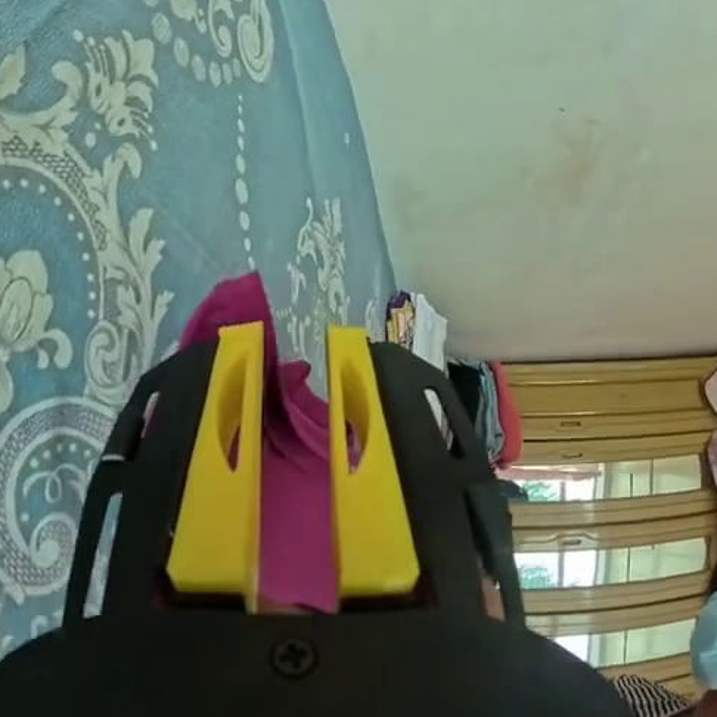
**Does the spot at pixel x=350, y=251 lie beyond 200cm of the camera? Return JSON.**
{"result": false}

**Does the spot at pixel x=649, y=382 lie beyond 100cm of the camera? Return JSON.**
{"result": true}

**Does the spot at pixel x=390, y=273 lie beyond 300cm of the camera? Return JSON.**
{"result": false}

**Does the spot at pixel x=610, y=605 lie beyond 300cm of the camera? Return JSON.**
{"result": false}

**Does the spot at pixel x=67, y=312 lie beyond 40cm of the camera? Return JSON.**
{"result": false}

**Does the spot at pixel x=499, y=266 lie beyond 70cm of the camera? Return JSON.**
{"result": true}

